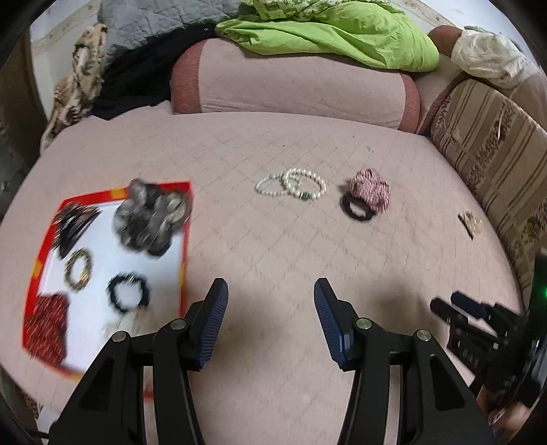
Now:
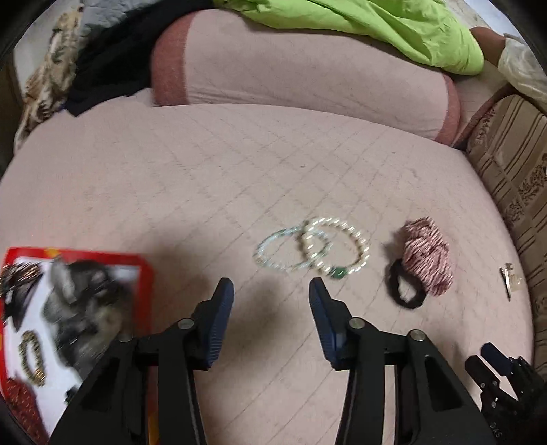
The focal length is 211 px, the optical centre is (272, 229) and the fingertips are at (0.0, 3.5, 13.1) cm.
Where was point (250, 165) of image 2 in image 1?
[250, 146]
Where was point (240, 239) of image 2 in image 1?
[245, 180]
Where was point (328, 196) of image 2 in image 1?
[299, 160]
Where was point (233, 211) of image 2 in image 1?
[241, 168]
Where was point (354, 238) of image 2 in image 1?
[316, 180]
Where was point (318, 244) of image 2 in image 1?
[293, 183]
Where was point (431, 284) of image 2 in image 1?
[373, 203]
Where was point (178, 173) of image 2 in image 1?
[204, 151]
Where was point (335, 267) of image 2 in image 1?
[302, 192]
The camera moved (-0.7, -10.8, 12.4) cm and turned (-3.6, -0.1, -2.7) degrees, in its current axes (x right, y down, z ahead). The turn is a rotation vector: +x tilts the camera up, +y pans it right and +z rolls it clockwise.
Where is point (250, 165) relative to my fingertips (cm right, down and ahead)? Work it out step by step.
Match in image 1: (250, 146)
Lens distortion: too large to triangulate
Depth by eye ≈ 24.6 cm
Right of the camera ≈ -2.7 cm
Down from the camera ≈ -7.7 cm
Offset = (right, down, depth) − fingertips = (-2.7, -7.7, 24.6) − (0.0, 3.5, 13.1) = (-2.7, -11.2, 11.5) cm
If I closed now, would that point be between the fingertips? no
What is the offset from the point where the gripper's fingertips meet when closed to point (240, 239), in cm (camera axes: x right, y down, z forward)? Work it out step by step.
Match in image 1: (245, 180)
Lens distortion: small
Without the rotation = (245, 180) rotated by (3.6, 0.1, 2.7) degrees = (248, 165)
Shift in y = 165 − 239 = -74 px
Pixels from centre = 165 − 229 = -64 px
Depth = (focal length × move down − pixels from centre × move ahead) ÷ shift = (211 × (-10.8) − (-64) × 12.4) ÷ (-74) = (-2278.8 − (-793.6)) ÷ (-74) = -1485.2 ÷ (-74) = 20.1 cm
Right of the camera = (x − centre x) × depth ÷ focal length = (240 − 272) × 20.1 ÷ 211 = -3.0 cm
Down from the camera = (y − centre y) × depth ÷ focal length = (239 − 229) × 20.1 ÷ 211 = 1.0 cm
Offset = (right, down, depth) − fingertips = (-3.0, 1.0, 20.1) − (0.0, 3.5, 13.1) = (-3.0, -2.5, 7.0) cm
If I closed now, would that point be between the fingertips? no
